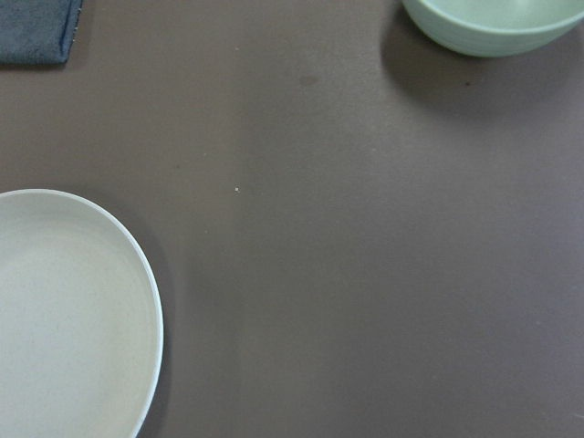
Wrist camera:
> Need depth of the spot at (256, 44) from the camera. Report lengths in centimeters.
roughly 31.2 centimeters
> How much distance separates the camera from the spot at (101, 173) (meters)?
roughly 0.300 meters
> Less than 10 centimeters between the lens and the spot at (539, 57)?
no
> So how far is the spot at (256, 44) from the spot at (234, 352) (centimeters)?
roughly 21.8 centimeters
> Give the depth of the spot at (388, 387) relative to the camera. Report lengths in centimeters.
roughly 24.3 centimeters
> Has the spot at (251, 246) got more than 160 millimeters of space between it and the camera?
yes
